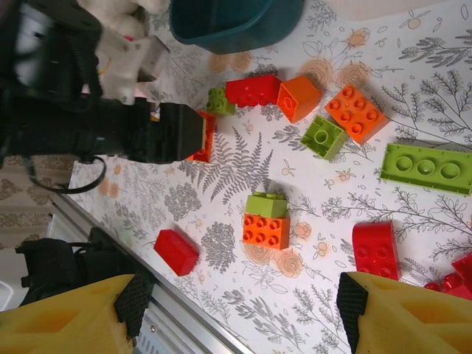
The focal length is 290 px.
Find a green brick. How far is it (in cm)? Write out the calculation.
Position in the image: (435, 169)
Edge pixels: (425, 187), (432, 149)
Size in pixels = √((432 - 425)² + (187 - 149)²) = 39 px
True size ≈ 3.1 cm
Depth = focal length × true size / size in pixels = 290 × 3.1 / 39 = 23.1 cm
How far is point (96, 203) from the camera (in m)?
0.560
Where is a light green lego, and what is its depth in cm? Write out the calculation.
Position in the image: (262, 204)
Edge pixels: (247, 202), (286, 208)
Size in pixels = √((286 - 247)² + (208 - 202)²) = 39 px
True size ≈ 4.2 cm
Depth = focal length × true size / size in pixels = 290 × 4.2 / 39 = 31.2 cm
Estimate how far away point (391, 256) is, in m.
0.231
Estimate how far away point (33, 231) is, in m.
0.674
